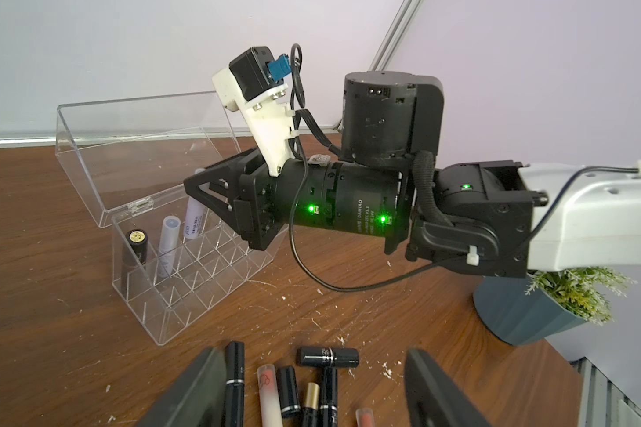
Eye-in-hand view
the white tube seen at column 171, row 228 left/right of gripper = left
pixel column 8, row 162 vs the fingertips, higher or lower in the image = higher
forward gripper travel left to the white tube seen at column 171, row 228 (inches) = 7.9
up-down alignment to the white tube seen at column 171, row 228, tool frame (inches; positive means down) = 3.6
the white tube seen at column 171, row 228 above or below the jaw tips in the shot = above
